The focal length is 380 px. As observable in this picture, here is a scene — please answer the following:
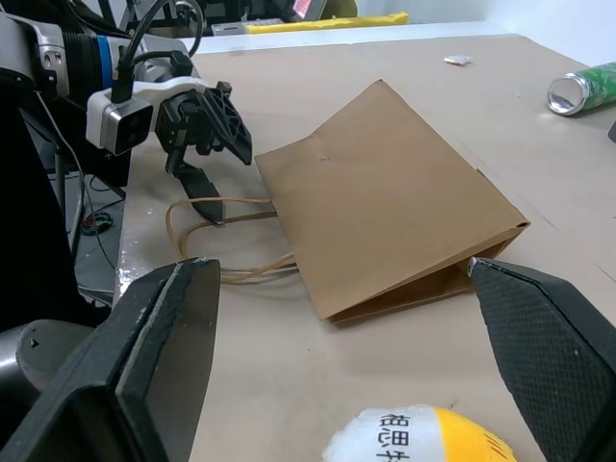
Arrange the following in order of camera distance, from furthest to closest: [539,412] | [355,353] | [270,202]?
[270,202] → [355,353] → [539,412]

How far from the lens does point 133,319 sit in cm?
6.4

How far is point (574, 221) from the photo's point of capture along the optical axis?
13.36 inches

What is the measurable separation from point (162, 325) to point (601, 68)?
652mm

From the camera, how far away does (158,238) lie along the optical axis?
331 millimetres

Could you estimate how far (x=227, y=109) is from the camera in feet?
1.03

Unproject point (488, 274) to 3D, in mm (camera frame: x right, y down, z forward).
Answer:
(46, 11, 94)

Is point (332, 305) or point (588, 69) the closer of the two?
point (332, 305)

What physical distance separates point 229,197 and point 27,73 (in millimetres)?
185

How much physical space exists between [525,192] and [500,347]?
0.34 metres

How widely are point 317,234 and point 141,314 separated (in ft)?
0.75

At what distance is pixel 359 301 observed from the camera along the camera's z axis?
0.785 ft

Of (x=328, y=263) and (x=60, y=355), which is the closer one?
(x=328, y=263)

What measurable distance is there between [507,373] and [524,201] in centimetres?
33.2

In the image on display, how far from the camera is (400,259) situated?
0.24m

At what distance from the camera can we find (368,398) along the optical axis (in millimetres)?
222

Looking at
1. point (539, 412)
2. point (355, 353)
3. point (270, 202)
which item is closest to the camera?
point (539, 412)

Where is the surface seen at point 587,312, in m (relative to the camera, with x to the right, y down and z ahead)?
(0.051, 0.014, 0.067)

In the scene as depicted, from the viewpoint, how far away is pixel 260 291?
0.934ft

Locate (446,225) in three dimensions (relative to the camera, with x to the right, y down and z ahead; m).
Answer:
(0.092, -0.004, 0.246)

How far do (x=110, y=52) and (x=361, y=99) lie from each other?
0.23 metres

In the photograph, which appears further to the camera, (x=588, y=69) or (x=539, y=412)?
(x=588, y=69)

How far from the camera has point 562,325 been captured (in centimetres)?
6.6
